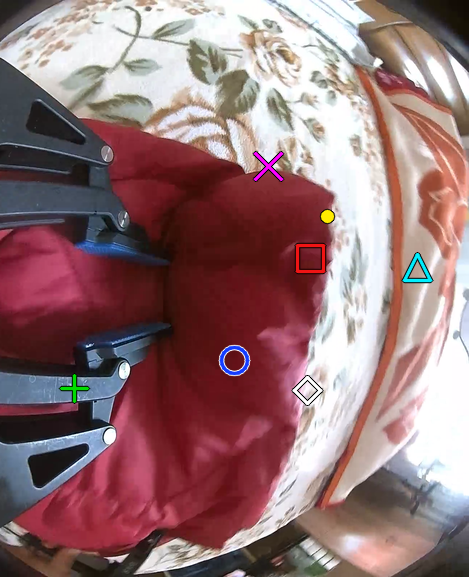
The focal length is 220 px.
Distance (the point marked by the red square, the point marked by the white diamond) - 25 cm
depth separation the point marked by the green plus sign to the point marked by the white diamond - 22 cm
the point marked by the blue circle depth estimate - 10 cm
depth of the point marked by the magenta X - 18 cm
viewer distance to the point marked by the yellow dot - 9 cm
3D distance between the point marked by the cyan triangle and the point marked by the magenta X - 43 cm
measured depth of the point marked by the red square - 10 cm
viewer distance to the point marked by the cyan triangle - 36 cm
